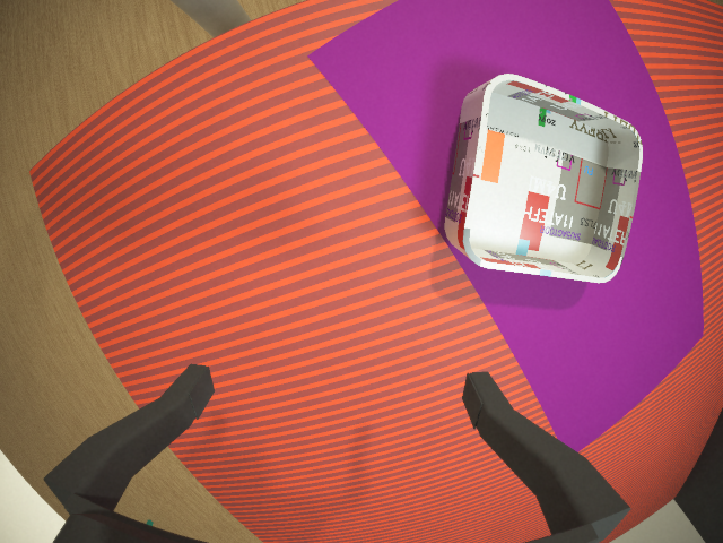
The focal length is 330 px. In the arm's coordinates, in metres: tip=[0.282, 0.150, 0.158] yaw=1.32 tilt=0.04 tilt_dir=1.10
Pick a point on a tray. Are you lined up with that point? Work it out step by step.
Tray: pixel (542, 182)
Going straight down, the gripper lands at: (340, 280)
Offset right in the picture ≈ 0.157 m
Offset up in the picture ≈ 0.083 m
Picture right, in the arm's axes = (cos(yaw), sin(yaw)) = (cos(1.32), sin(1.32)) = (0.248, 0.969)
Picture up, in the arm's axes = (-sin(yaw), cos(yaw)) = (-0.969, 0.248)
Move = offset right * picture right + offset up * picture up = 0.157 * (0.248, 0.969) + 0.083 * (-0.969, 0.248) = (-0.041, 0.173) m
Target = tip + move = (0.282, 0.150) + (-0.041, 0.173) = (0.241, 0.323) m
Length of the move = sqrt((-0.041)^2 + 0.173^2) = 0.178 m
Lined up (within 0.02 m)? 0.178 >= 0.02, so no
